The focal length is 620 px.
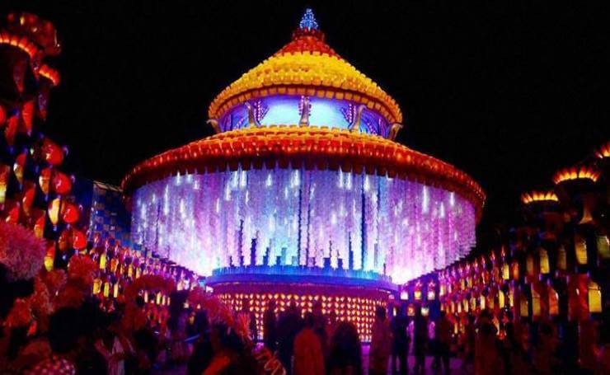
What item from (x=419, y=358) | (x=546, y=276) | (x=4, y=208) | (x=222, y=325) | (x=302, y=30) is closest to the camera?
(x=222, y=325)

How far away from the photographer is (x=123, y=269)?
71.6 feet

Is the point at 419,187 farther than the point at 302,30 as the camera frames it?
No

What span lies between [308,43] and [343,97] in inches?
116

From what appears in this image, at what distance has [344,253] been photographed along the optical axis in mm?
12930

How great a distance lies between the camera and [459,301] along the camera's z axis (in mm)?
23734

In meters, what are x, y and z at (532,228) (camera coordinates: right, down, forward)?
(5.45, 0.99, 14.95)

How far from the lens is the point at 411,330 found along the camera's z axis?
18453 millimetres

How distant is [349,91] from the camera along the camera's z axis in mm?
15438

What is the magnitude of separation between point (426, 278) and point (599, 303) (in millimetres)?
13724

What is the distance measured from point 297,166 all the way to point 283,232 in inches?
59.4

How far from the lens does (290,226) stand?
1290 cm

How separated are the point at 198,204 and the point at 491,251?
35.1ft

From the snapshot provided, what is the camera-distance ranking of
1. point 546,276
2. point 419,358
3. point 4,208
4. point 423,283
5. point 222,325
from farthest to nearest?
point 423,283, point 546,276, point 419,358, point 4,208, point 222,325

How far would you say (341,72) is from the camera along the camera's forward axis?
15.9 meters

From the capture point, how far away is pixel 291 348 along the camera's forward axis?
10.3 m

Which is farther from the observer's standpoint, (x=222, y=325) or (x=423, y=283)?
(x=423, y=283)

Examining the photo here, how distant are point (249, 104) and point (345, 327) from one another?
27.7ft

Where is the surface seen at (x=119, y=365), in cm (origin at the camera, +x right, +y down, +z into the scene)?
(-177, 170, 594)

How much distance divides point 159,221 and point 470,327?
7.17 meters

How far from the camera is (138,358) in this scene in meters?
6.78

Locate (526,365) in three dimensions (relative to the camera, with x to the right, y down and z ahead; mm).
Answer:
(3965, 3190, 11172)

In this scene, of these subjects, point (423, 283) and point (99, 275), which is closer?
point (99, 275)
